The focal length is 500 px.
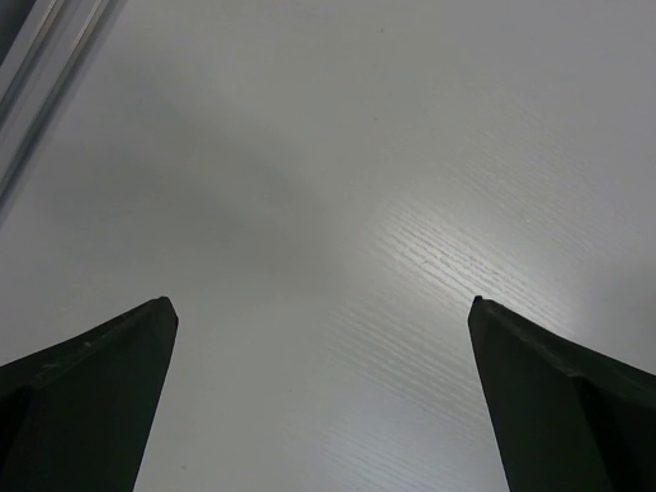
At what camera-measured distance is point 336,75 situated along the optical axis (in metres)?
0.301

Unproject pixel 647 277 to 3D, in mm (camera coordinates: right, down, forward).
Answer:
(214, 21, 324)

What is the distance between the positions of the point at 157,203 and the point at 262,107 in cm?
8.6

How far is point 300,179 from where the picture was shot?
1.009 ft

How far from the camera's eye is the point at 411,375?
0.325 meters

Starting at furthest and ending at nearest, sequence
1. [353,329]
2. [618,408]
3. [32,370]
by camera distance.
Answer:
[353,329]
[32,370]
[618,408]

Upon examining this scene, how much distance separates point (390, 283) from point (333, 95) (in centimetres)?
12.2

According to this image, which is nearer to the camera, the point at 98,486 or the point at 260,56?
the point at 98,486

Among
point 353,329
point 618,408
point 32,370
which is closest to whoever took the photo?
point 618,408

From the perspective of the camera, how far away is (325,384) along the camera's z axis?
1.062ft

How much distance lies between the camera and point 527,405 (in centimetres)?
10.2

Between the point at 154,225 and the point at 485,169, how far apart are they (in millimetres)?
209

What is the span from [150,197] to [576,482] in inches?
10.95

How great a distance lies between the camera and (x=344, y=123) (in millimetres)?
305

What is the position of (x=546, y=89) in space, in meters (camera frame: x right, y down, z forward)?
(0.137, -0.099, 0.307)

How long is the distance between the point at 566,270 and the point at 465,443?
5.29 inches

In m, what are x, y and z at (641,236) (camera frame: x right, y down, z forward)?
(0.207, -0.006, 0.321)

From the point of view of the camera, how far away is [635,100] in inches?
12.20

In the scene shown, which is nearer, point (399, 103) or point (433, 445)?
point (399, 103)

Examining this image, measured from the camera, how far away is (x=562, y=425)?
0.086 m

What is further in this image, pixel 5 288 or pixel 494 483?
pixel 494 483

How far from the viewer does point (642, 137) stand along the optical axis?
313mm

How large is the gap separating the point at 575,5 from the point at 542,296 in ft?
0.603
